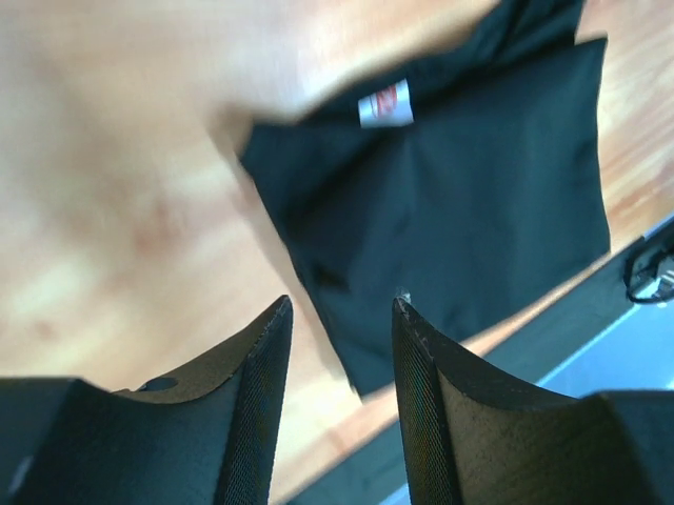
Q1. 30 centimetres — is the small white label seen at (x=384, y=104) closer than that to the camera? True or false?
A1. True.

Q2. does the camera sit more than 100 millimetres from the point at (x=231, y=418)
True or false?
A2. False.

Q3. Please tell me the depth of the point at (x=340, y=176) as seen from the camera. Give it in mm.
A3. Maybe 201 millimetres.

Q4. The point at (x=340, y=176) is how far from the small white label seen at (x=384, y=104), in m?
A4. That's roughly 0.047 metres.

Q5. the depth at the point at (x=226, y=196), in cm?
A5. Close to 19.8 centimetres.

